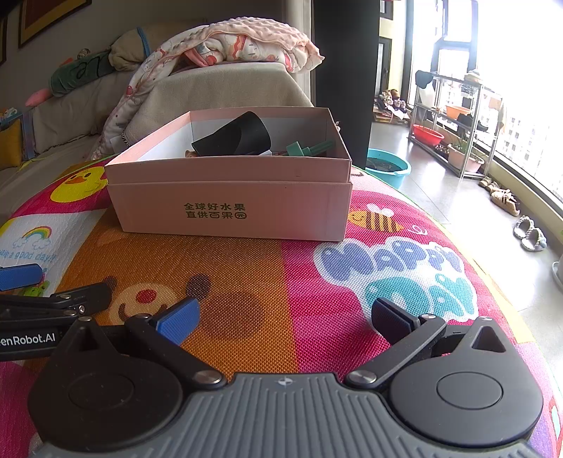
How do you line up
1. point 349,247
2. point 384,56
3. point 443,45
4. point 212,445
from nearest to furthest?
1. point 212,445
2. point 349,247
3. point 443,45
4. point 384,56

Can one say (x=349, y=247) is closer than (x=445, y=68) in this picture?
Yes

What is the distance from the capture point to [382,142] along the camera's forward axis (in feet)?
7.159

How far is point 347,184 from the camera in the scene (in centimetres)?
17.2

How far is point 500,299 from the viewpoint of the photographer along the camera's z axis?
0.164 meters

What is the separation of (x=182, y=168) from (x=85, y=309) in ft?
0.372

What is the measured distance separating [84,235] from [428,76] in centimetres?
268.3

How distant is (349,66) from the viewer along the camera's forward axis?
801 millimetres

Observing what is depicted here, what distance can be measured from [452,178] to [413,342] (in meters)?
2.030

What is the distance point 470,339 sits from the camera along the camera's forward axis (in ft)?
0.215

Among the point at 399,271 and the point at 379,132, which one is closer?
the point at 399,271

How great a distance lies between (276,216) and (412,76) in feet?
12.108

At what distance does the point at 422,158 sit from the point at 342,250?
2167 millimetres

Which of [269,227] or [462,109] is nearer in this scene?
[269,227]

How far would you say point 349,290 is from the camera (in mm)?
165

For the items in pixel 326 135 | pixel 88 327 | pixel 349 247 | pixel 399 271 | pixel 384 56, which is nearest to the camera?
pixel 88 327

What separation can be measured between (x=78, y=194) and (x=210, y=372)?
1.199ft

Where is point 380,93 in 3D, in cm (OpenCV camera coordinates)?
(127.1, -190.9, 294.8)

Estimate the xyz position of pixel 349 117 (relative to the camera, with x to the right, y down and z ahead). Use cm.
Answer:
(25.4, -47.1, 94.0)

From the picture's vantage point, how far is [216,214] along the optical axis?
191 millimetres

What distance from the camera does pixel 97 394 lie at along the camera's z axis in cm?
4.1

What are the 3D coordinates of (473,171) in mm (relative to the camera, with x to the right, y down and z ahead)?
(1504, -530, 1651)

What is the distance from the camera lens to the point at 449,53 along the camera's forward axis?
6.014 feet
